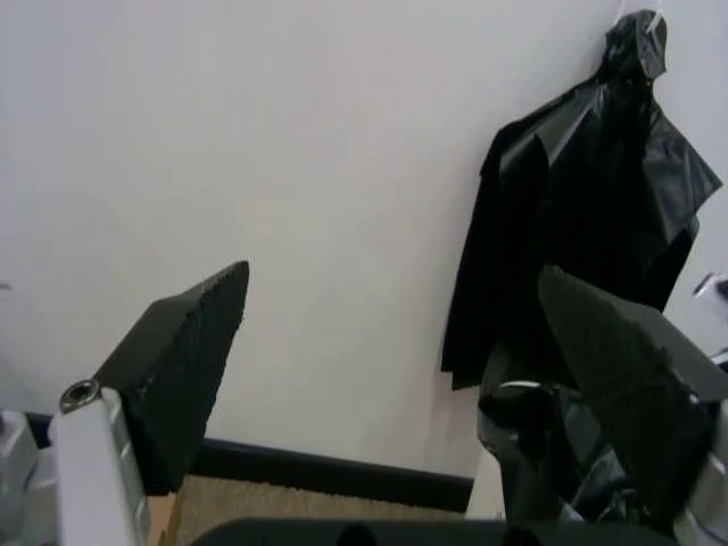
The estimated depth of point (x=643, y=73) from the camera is 45.2 cm.
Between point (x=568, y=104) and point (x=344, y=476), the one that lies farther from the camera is point (x=344, y=476).
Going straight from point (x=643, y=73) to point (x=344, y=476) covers 59.8 cm.
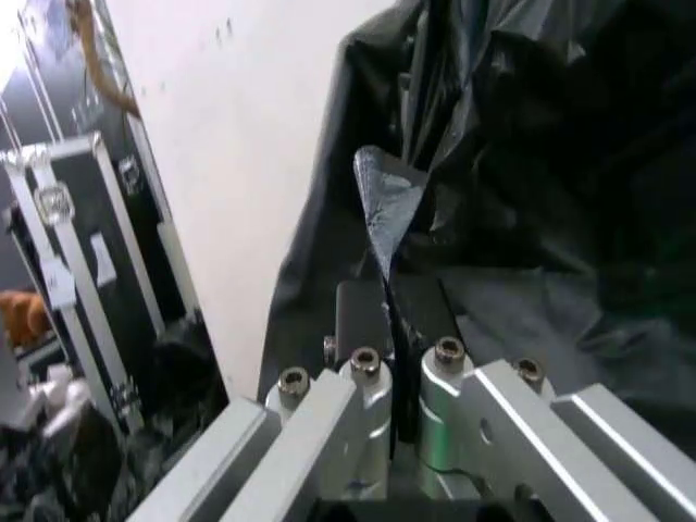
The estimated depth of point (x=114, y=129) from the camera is 139.0 cm.
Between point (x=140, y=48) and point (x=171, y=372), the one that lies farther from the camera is point (x=171, y=372).
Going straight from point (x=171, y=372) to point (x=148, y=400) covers 28.1 cm.
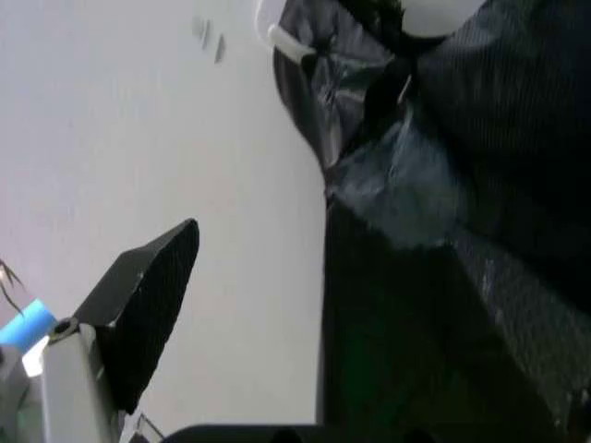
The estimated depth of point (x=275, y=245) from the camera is 26.5 cm.
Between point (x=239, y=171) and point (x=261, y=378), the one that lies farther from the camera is point (x=261, y=378).
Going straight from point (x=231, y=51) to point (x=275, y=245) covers 12.2 cm.
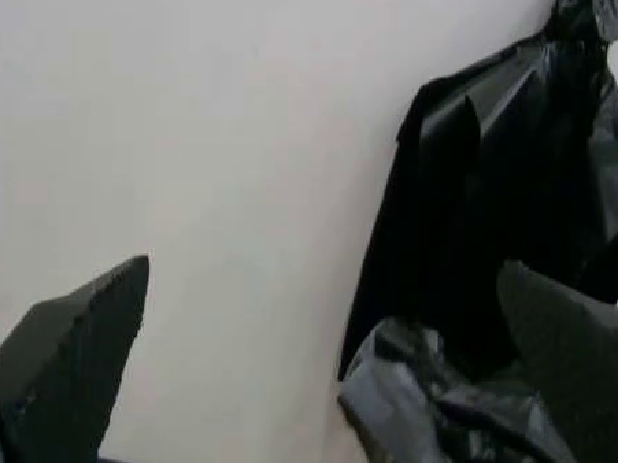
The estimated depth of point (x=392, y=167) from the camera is 50.2 cm.
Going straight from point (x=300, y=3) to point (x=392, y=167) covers 16.2 cm.
